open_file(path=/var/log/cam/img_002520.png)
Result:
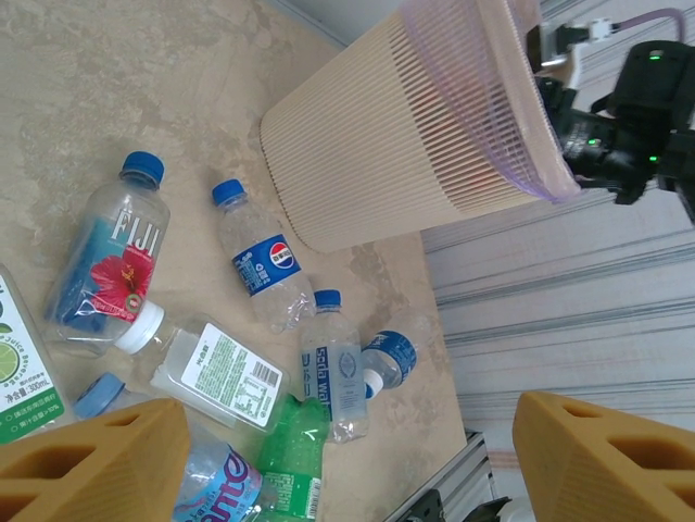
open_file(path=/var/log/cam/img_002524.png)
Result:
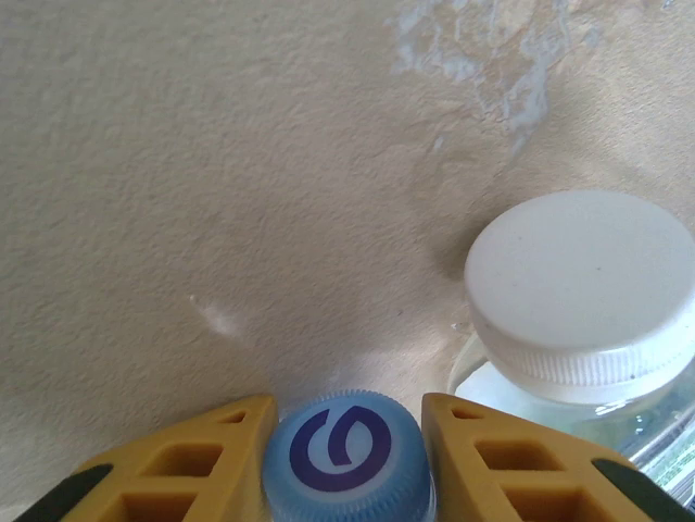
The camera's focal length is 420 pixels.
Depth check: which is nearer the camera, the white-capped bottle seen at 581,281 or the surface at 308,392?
The white-capped bottle seen at 581,281.
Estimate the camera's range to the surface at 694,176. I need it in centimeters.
13 cm.
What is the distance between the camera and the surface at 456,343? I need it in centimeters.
11 cm.
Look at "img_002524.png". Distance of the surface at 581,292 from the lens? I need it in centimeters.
7 cm.
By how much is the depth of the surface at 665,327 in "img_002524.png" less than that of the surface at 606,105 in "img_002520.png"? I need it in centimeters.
33 cm.
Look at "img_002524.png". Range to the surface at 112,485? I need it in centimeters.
6 cm.
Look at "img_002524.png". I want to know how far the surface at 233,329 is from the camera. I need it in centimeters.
8 cm.
